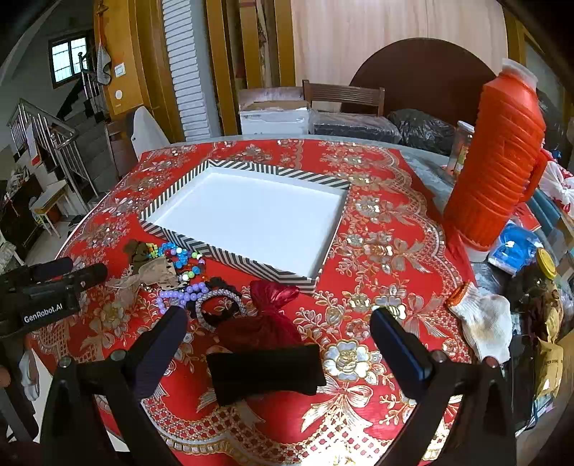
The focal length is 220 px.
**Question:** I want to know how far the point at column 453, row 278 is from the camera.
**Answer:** approximately 251 mm

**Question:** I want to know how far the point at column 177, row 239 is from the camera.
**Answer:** approximately 308 mm

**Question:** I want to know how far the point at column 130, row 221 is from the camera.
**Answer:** approximately 393 mm

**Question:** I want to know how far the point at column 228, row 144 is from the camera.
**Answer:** approximately 611 mm

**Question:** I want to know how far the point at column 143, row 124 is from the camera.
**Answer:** approximately 920 mm

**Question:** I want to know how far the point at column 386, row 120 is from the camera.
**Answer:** approximately 678 mm

